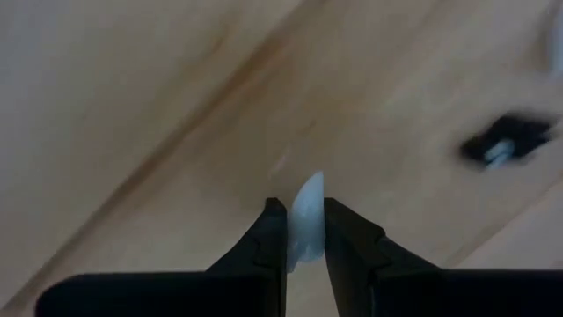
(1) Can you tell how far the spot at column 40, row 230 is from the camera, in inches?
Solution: Its depth is about 4.1 in.
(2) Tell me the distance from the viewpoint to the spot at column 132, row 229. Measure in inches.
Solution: 4.3 in from the camera.
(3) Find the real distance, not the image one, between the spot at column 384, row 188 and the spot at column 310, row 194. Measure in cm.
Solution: Best guess: 4.0 cm.
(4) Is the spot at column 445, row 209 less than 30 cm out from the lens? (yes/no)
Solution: yes
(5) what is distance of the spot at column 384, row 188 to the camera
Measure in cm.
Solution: Somewhere near 12.0 cm.
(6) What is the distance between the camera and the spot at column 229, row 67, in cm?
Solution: 9.5 cm, roughly.
